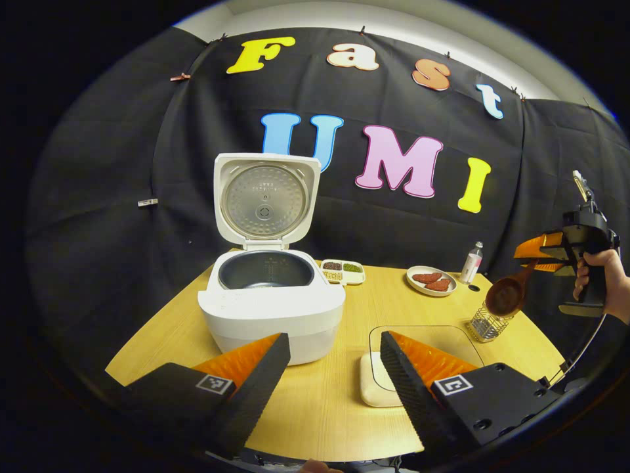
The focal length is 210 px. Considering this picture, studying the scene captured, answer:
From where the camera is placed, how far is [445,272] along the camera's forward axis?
708mm

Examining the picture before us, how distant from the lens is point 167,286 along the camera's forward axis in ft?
2.696

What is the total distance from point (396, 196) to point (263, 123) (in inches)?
25.93

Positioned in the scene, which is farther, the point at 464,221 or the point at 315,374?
the point at 464,221

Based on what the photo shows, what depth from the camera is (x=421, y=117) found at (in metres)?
0.702

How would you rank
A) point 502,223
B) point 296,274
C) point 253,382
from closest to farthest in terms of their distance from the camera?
point 253,382 → point 296,274 → point 502,223

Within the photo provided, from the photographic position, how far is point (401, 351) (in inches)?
4.16

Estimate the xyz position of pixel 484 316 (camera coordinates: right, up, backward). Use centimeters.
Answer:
(46.3, -25.3, -39.6)

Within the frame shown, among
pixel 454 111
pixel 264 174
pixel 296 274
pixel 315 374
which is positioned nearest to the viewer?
pixel 315 374

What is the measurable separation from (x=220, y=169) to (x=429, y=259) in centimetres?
94.1

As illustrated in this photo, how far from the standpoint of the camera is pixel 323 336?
28.6 centimetres

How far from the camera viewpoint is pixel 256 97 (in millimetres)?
703

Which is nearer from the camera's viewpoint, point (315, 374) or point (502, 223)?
point (315, 374)

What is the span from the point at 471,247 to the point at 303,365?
1.013 m

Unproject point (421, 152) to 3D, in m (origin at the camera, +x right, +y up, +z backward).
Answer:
(0.449, 0.417, -0.750)

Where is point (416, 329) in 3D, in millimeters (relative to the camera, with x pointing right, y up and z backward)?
(249, -265, -432)

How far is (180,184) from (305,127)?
60.9 centimetres

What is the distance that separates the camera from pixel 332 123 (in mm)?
738

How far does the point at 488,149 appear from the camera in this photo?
0.710 m

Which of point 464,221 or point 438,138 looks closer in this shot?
point 438,138

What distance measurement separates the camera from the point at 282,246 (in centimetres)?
52.1

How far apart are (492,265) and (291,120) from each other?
135.2 centimetres

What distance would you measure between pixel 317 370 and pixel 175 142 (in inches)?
42.15
